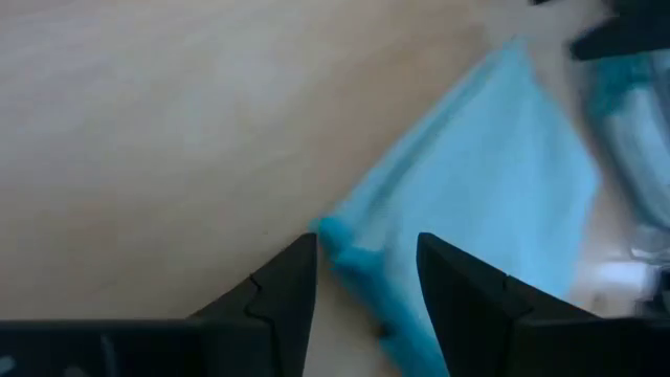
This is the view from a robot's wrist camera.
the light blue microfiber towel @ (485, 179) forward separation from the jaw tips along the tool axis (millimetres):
69
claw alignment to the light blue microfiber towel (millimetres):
right: 65, up: 2
